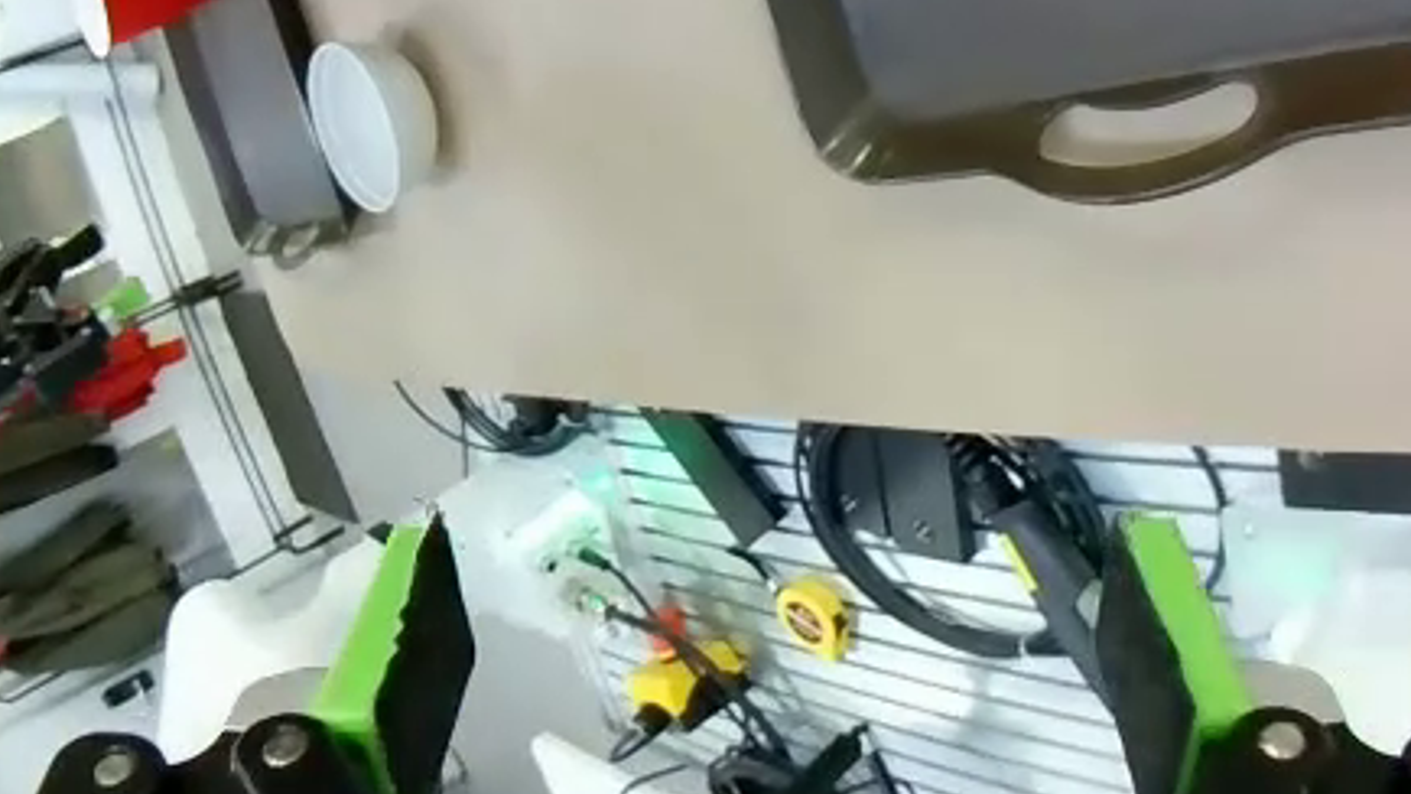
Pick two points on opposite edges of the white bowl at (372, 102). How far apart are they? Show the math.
Physical size ≈ 9.7 cm
Opposite edges: (354, 48), (397, 198)
Size in pixels = sqrt((397 - 354)^2 + (198 - 48)^2) = 156 px
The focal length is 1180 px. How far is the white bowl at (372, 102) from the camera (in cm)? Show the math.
Depth = focal length * physical size / size in pixels = 1180 * 9.7 / 156 = 73.4 cm
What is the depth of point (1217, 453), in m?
0.590
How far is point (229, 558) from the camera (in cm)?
409.6
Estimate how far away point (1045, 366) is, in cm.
46.7
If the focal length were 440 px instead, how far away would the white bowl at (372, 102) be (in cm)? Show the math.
Depth = focal length * physical size / size in pixels = 440 * 9.7 / 156 = 27.4 cm
